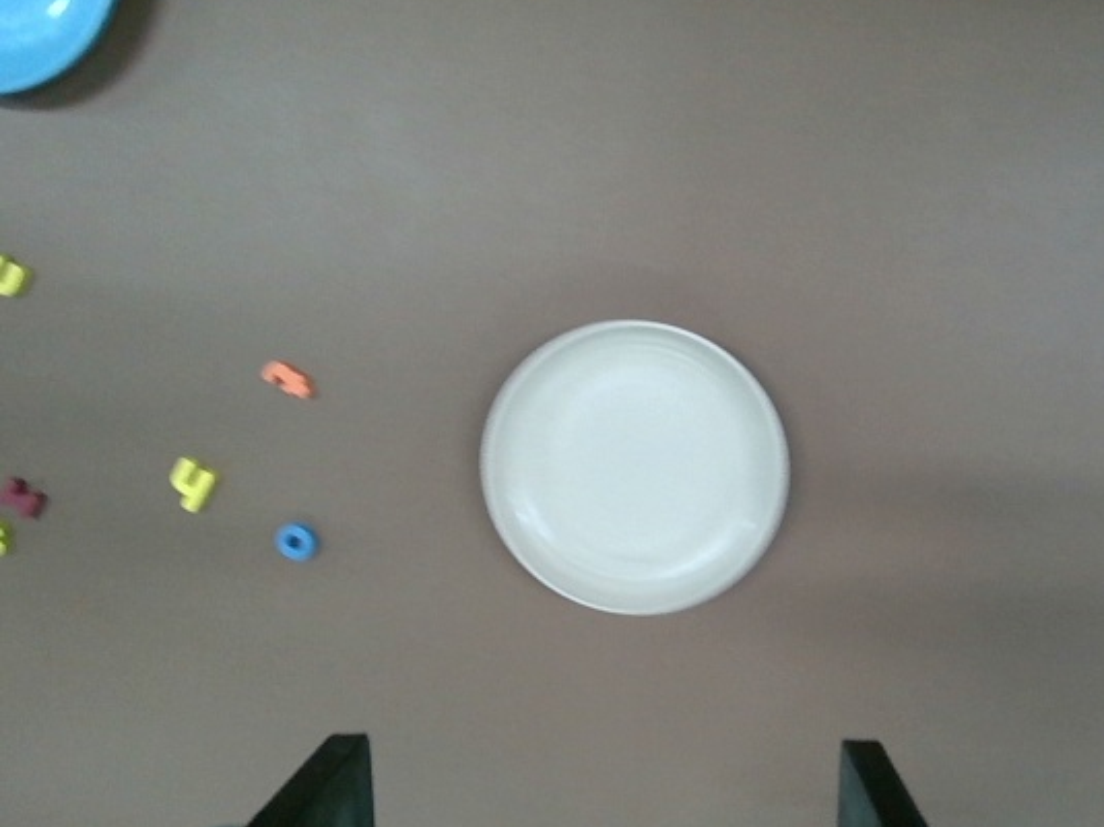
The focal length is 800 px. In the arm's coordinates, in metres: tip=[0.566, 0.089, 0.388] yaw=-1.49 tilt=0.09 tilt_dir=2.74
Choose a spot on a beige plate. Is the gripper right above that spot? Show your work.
Beige plate: pixel (634, 465)
Going straight down, the gripper lands at: (666, 446)
Gap right in the image: about -0.021 m
Gap up in the image: about -0.013 m
Image right, in the arm's axes = (cos(yaw), sin(yaw)) = (cos(-1.49), sin(-1.49)) = (0.081, -0.997)
Image up, in the arm's axes = (-sin(yaw), cos(yaw)) = (0.997, 0.081)
Move = gap right * image right + gap up * image up = -0.021 * (0.081, -0.997) + (-0.013) * (0.997, 0.081) = (-0.015, 0.020) m
New position = tip + move = (0.566, 0.089) + (-0.015, 0.020) = (0.551, 0.109) m
Length of the move = sqrt((-0.015)^2 + 0.020^2) = 0.025 m
Lined up (within 0.02 m)? 0.025 >= 0.02, so no
